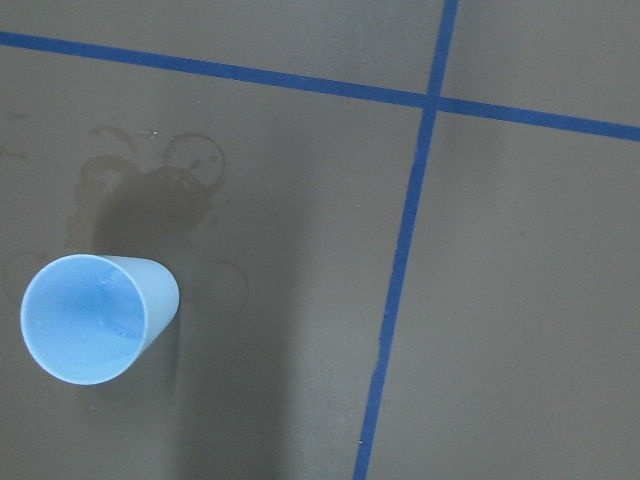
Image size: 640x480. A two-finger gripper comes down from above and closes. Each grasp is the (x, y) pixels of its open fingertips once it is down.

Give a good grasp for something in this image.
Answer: [[61, 247], [121, 377]]

